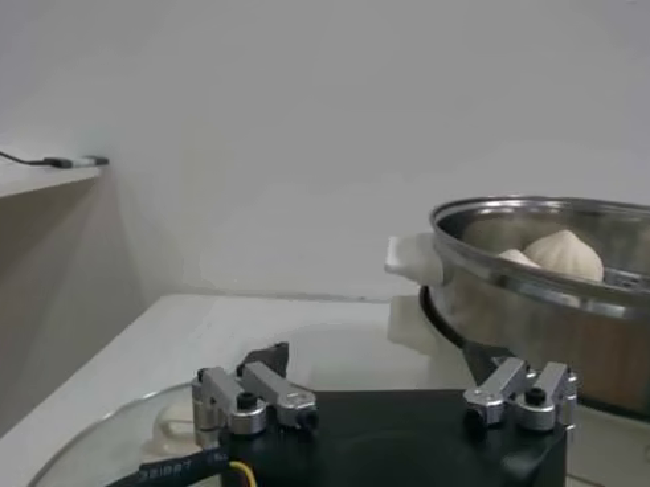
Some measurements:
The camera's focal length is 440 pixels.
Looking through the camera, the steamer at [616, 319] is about 9 in away.
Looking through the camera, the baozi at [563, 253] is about 16 in away.
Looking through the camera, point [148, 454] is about 16 in away.
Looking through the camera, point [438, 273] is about 13 in away.
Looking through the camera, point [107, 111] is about 27 in away.
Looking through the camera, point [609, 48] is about 23 in away.
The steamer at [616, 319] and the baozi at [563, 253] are 8 in apart.
